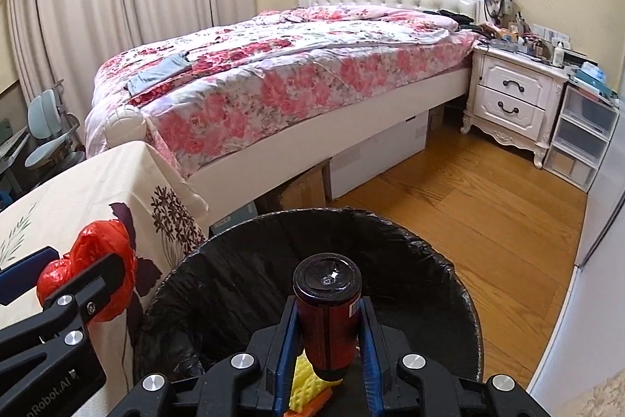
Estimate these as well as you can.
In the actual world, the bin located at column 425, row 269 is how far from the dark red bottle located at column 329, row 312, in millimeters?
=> ~171 mm
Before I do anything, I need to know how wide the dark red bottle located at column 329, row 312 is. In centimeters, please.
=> ~2.2 cm
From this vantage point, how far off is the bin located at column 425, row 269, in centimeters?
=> ~24.5 cm
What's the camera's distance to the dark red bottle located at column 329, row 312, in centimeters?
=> ~9.5 cm
